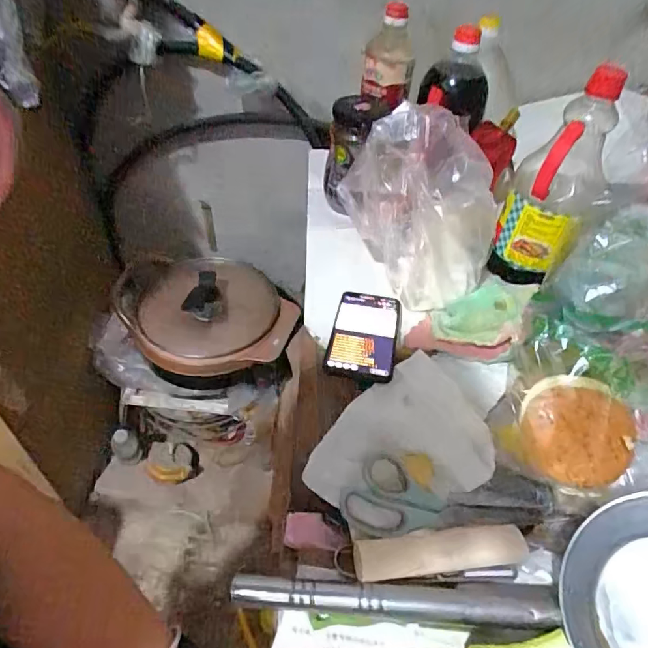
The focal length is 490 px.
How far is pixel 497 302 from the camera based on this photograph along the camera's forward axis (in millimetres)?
546

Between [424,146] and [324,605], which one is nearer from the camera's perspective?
[324,605]

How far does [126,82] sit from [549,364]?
2.997 feet

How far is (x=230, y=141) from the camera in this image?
1030 millimetres

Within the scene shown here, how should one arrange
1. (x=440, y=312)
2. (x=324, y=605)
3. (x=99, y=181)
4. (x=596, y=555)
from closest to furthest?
1. (x=324, y=605)
2. (x=596, y=555)
3. (x=440, y=312)
4. (x=99, y=181)

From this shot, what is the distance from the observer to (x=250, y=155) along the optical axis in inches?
41.01

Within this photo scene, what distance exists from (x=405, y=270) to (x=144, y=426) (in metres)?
0.894

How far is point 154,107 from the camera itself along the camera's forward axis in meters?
1.006

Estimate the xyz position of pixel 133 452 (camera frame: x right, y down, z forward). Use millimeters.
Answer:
(-486, 327, 1243)

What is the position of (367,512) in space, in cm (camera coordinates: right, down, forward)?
(3.9, 17.0, 43.9)

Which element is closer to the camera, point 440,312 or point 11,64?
point 440,312

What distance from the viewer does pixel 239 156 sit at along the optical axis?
3.473 feet

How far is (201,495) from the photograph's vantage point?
125.6 cm

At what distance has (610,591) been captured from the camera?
0.419 metres

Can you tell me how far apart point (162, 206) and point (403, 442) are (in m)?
0.980

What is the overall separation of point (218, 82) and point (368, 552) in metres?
0.839

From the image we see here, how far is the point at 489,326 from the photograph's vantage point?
20.42 inches

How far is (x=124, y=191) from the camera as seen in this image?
120.6 centimetres

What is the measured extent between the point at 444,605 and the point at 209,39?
3.083 feet

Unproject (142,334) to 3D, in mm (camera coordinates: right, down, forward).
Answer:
(-374, 22, 1003)

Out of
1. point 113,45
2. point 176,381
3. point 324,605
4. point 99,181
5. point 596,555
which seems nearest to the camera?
point 324,605

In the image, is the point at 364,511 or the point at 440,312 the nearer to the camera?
the point at 364,511

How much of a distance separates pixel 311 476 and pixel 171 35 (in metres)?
0.881
